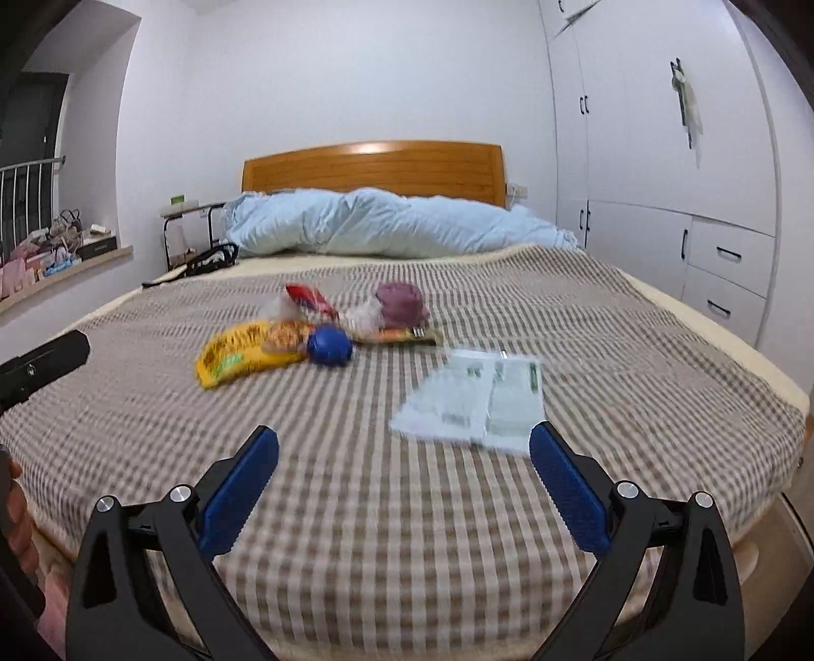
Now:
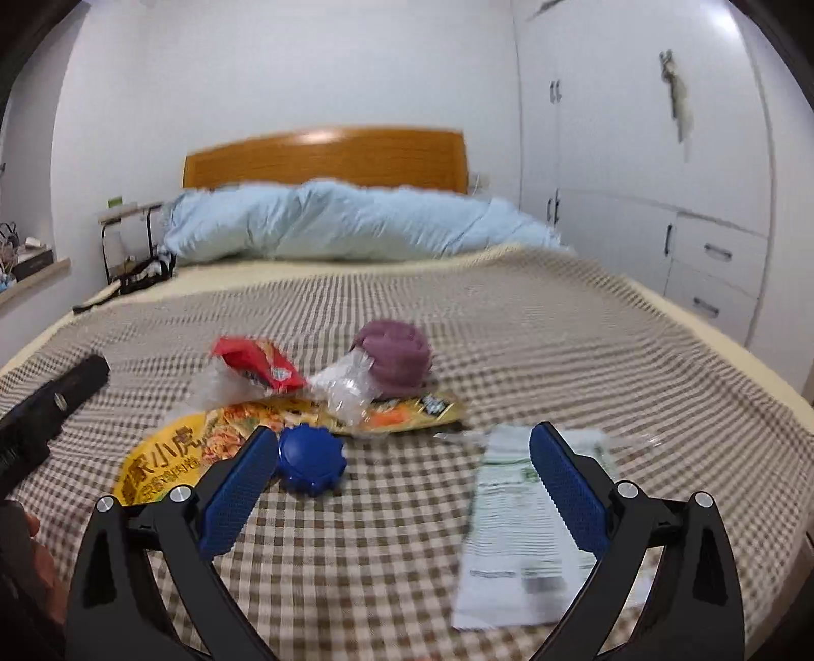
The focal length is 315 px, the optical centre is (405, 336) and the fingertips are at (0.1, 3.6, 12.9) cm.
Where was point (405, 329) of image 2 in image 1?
[408, 286]
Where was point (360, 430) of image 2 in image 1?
[367, 339]
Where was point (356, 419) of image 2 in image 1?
[365, 333]
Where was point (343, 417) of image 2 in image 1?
[357, 332]
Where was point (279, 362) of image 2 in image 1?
[321, 300]
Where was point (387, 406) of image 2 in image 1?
[388, 330]
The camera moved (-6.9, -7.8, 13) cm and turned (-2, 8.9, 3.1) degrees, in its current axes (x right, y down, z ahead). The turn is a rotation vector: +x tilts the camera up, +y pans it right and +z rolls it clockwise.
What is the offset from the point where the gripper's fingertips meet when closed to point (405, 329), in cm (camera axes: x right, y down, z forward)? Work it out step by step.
In image 1: (408, 286)
Lens distortion: small
Without the rotation = (408, 286) rotated by (2, -8.9, -3.1) degrees = (356, 275)
Shift in y = 275 − 329 = -54 px
Pixels from centre = 275 − 336 = -61 px
Depth = (focal length × move down − pixels from centre × move ahead) ÷ shift = (315 × (-7.8) − (-61) × 13) ÷ (-54) = (-2457 − (-793)) ÷ (-54) = -1664 ÷ (-54) = 30.8 cm
Right of the camera ≈ 0.1 cm
Down from the camera ≈ -0.8 cm
Offset = (right, down, depth) − fingertips = (0.1, -0.8, 30.8) − (0.1, 3.6, 12.9) = (0.0, -4.4, 17.9) cm
Would the fingertips close on that exact spot? no
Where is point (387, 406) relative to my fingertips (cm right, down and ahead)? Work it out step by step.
In image 1: (388, 330)
Lens distortion: small
Without the rotation = (388, 330) rotated by (2, -8.9, -3.1) degrees = (337, 321)
Shift in y = 321 − 406 = -85 px
Pixels from centre = 321 − 336 = -15 px
Depth = (focal length × move down − pixels from centre × move ahead) ÷ shift = (315 × (-7.8) − (-15) × 13) ÷ (-85) = (-2457 − (-195)) ÷ (-85) = -2262 ÷ (-85) = 26.6 cm
Right of the camera = (x − centre x) × depth ÷ focal length = (387 − 405) × 26.6 ÷ 315 = -1.5 cm
Down from the camera = (y − centre y) × depth ÷ focal length = (406 − 336) × 26.6 ÷ 315 = 5.9 cm
Offset = (right, down, depth) − fingertips = (-1.5, 5.9, 26.6) − (0.1, 3.6, 12.9) = (-1.6, 2.3, 13.7) cm
Would the fingertips close on that exact spot? no
